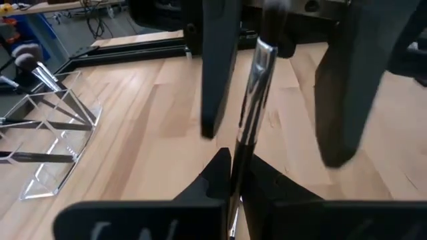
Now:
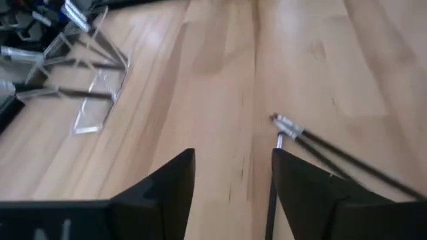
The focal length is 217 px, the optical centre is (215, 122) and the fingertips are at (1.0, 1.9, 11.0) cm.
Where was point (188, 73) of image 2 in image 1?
[153, 136]
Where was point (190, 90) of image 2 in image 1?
[154, 153]
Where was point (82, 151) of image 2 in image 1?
[32, 216]
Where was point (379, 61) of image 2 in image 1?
[324, 135]
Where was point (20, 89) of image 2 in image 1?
out of view
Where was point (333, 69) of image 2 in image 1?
[286, 138]
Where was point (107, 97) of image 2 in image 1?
[66, 160]
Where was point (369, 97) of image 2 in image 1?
[317, 166]
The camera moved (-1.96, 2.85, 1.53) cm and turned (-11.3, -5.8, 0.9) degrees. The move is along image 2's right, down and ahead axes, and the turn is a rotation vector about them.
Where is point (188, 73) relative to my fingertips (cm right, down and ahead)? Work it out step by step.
In image 1: (153, 136)
Lens distortion: small
With the camera's turn undone = (153, 136) rotated by (11.3, 5.8, -0.9) degrees = (176, 94)
Shift in y = 94 - 73 = 21 px
Pixels from centre = 94 - 122 = -28 px
Depth = (focal length * move down - pixels from centre * move ahead) / shift = (217 * 2.85 - (-28) * 1.53) / 21 = (618.45 - (-42.84)) / 21 = 661.29 / 21 = 31.5 cm
Right of the camera = (x - centre x) * depth / focal length = (188 - 215) * 31.5 / 217 = -3.9 cm
Down from the camera = (y - centre y) * depth / focal length = (73 - 122) * 31.5 / 217 = -7.1 cm
Offset = (right, down, depth) - fingertips = (-3.9, -7.1, 31.5) - (1.0, 1.9, 11.0) = (-4.9, -9.0, 20.5) cm
Between the fingers? no
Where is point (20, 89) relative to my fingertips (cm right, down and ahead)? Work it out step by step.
In image 1: out of view, so can't triangulate
Depth: about 23.9 cm
Right of the camera: about -21.8 cm
Down from the camera: about -3.6 cm
Offset = (right, down, depth) - fingertips = (-21.8, -3.6, 23.9) - (1.0, 1.9, 11.0) = (-22.8, -5.5, 12.9) cm
Between the fingers? no
